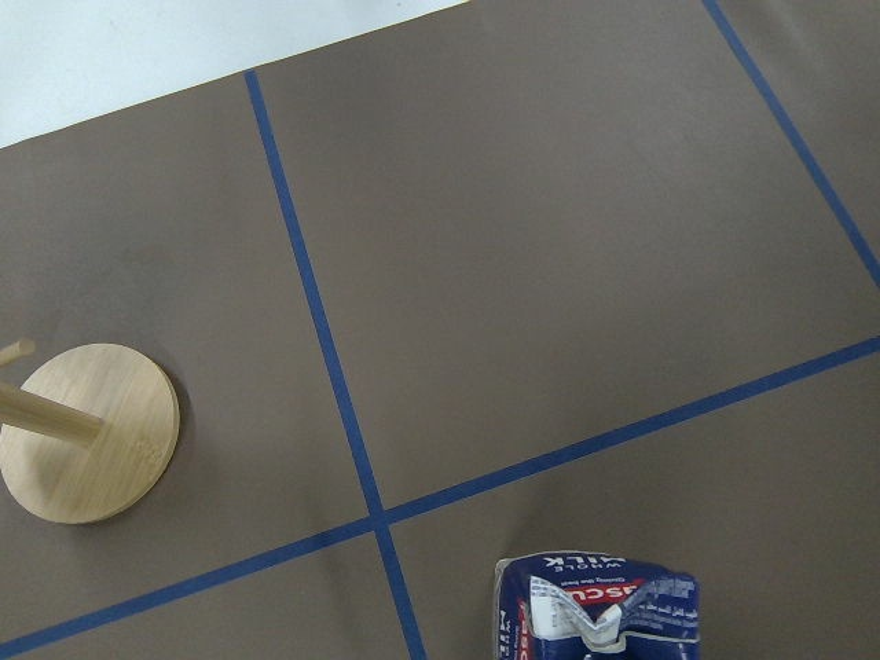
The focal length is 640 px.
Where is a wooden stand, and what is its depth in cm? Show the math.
Location: (92, 422)
Edges: (89, 345), (89, 521)
Size in the image = 521 − 345 = 176 px
Actual size ≈ 12.6 cm
Distance = focal length × actual size ÷ size in the image = 640 × 12.6 ÷ 176 = 45.8 cm
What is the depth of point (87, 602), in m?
0.428
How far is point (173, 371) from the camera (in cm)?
47.7
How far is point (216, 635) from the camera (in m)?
0.417
